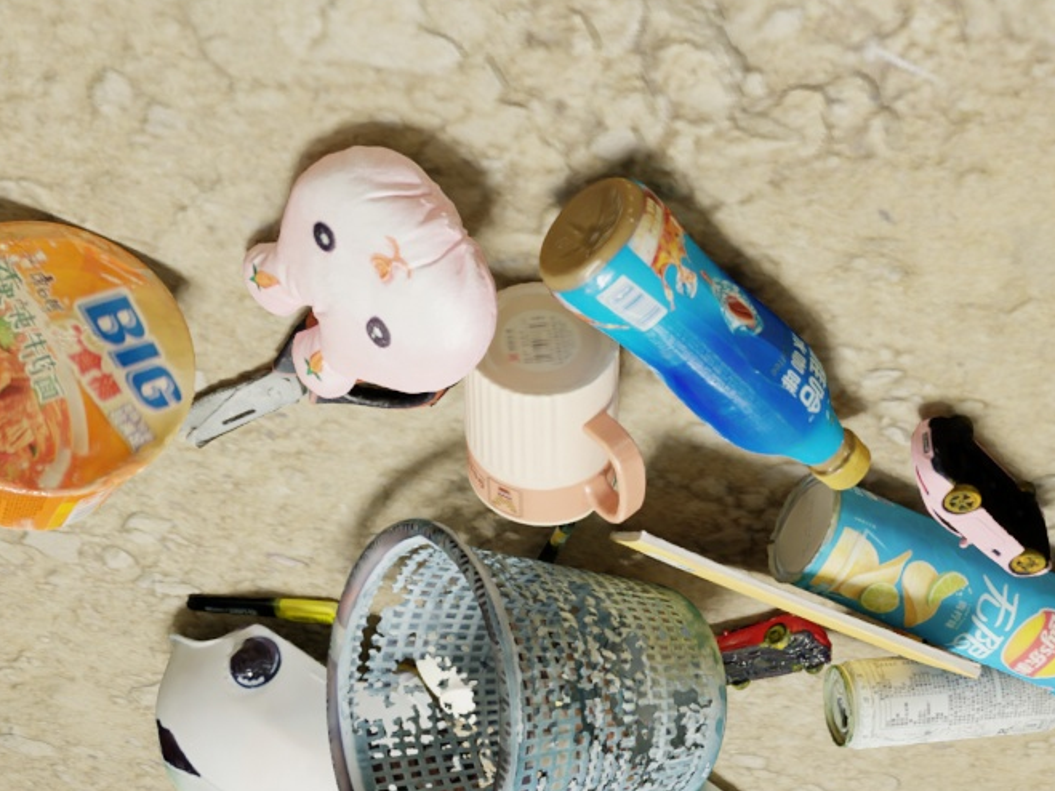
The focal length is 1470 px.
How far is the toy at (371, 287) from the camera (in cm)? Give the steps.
Edges: (243, 273), (491, 273)
Actual size across the view ≈ 12.1 cm
Size in the image = 491 - 243 = 248 px
Distance = focal length * actual size / size in the image = 1470 * 12.1 / 248 = 71.7 cm
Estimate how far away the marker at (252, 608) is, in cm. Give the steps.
Edges: (185, 602), (336, 612)
Actual size across the view ≈ 11.2 cm
Size in the image = sqrt((336 - 185)^2 + (612 - 602)^2) = 151 px
Distance = focal length * actual size / size in the image = 1470 * 11.2 / 151 = 109.0 cm
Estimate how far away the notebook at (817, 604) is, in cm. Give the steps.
Edges: (619, 532), (981, 672)
Actual size across the view ≈ 23.2 cm
Size in the image = sqrt((981 - 619)^2 + (672 - 532)^2) = 388 px
Distance = focal length * actual size / size in the image = 1470 * 23.2 / 388 = 87.9 cm
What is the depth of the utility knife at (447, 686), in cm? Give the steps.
Edges: (396, 666), (567, 705)
Actual size across the view ≈ 13.7 cm
Size in the image = sqrt((567 - 396)^2 + (705 - 666)^2) = 175 px
Distance = focal length * actual size / size in the image = 1470 * 13.7 / 175 = 115.1 cm
